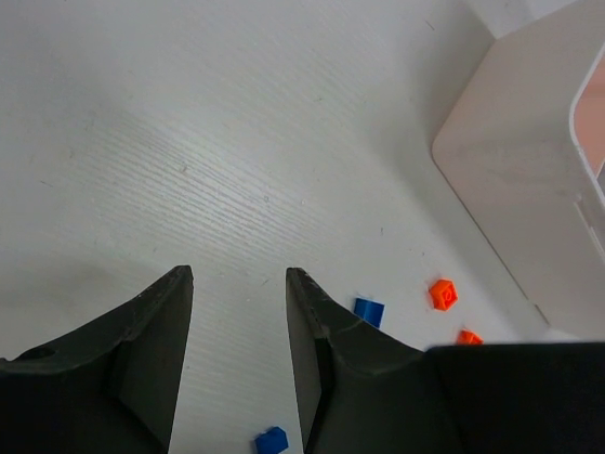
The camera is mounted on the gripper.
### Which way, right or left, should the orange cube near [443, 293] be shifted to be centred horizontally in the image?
left

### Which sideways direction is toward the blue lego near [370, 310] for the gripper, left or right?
right

